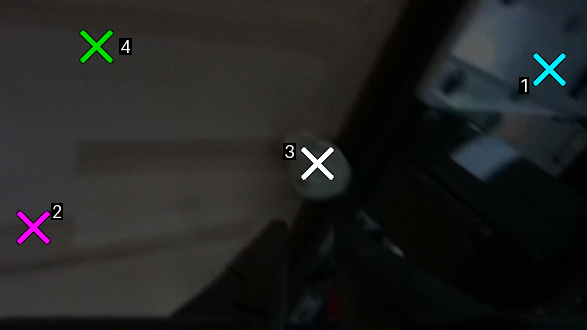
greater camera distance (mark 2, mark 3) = mark 3
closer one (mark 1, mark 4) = mark 4
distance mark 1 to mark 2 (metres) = 0.206
